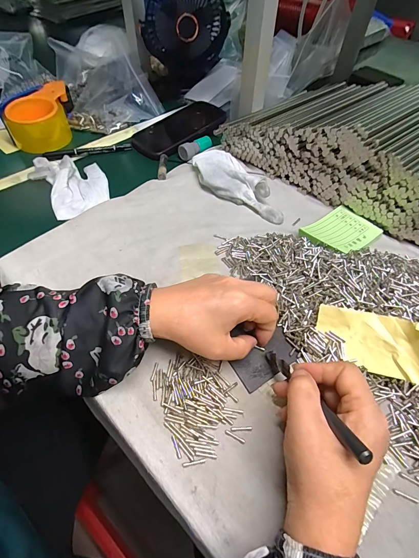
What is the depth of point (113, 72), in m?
0.525
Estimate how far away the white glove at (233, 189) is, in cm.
43.5
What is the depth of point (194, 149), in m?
0.492
